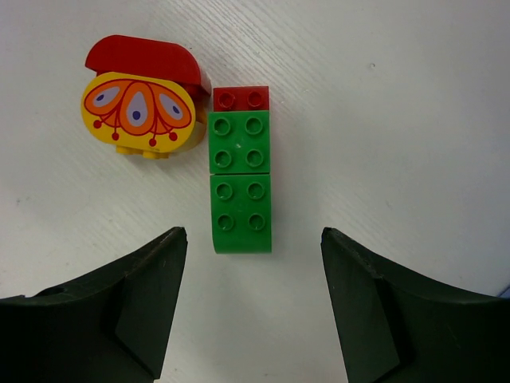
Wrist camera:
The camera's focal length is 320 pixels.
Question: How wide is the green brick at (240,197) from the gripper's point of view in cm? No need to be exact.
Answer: It measures about 3 centimeters.

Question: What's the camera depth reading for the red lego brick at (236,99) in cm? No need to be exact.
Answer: The camera is 17 centimeters from the red lego brick at (236,99).

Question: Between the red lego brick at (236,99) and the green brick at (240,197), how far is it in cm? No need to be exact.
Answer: 5 centimeters

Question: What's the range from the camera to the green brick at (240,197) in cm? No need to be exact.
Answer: Looks like 16 centimeters.

